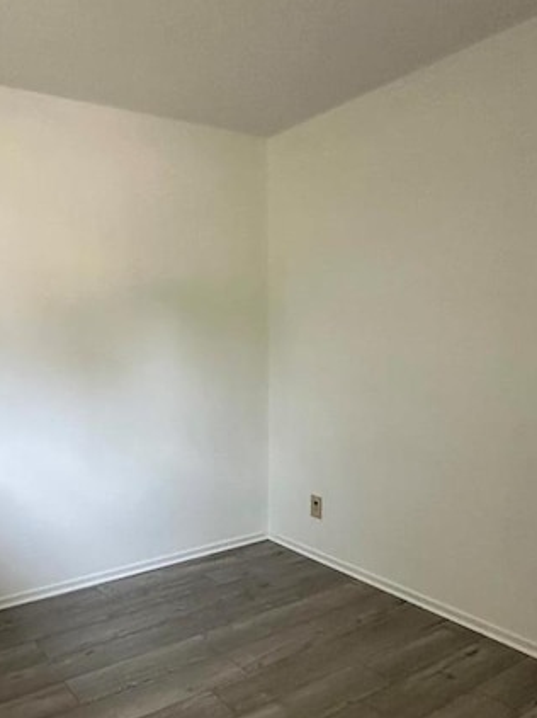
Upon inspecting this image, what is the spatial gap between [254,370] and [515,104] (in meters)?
1.81

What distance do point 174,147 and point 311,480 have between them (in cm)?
198

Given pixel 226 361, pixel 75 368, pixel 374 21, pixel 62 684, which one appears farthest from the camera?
pixel 226 361

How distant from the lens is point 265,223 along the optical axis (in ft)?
12.1

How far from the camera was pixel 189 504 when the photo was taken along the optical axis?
11.0ft

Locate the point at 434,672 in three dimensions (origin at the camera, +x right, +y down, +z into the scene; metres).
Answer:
(0.67, 1.27, 2.15)

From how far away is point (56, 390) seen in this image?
2852mm

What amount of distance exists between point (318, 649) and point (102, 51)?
2595 mm

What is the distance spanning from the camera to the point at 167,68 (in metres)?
2.69

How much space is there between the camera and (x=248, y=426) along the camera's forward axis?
361 cm

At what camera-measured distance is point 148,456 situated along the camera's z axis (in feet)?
10.4

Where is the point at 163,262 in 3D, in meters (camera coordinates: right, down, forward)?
(-0.59, -0.48, 3.24)

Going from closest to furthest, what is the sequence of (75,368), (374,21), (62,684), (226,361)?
(62,684) < (374,21) < (75,368) < (226,361)

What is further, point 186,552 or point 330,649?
point 186,552

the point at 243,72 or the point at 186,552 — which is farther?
the point at 186,552

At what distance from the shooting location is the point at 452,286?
269cm

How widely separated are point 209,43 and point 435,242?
122 cm

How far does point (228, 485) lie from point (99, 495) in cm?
86

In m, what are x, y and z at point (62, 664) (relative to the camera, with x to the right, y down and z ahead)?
(-0.88, 1.29, 2.13)

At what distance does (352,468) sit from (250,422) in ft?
2.57

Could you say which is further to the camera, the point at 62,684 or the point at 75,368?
the point at 75,368

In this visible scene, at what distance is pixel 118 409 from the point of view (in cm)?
306

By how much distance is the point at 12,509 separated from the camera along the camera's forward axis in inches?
106
